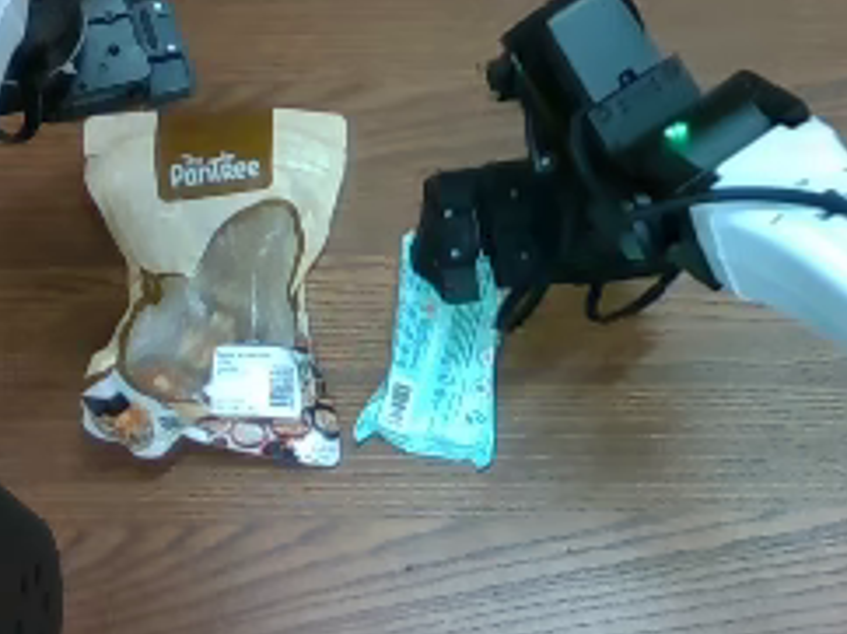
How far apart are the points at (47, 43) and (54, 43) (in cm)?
0.3
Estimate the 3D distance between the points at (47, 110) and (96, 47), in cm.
3.5
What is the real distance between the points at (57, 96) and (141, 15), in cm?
6.3
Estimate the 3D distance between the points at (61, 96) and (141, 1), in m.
0.07
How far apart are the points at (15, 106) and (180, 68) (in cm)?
7.8
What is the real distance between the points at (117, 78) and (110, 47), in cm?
1.5
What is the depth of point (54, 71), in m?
0.68
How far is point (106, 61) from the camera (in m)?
0.70
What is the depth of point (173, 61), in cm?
73.4
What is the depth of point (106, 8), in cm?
71.1
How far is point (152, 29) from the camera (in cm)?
73.5
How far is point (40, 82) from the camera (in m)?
0.68
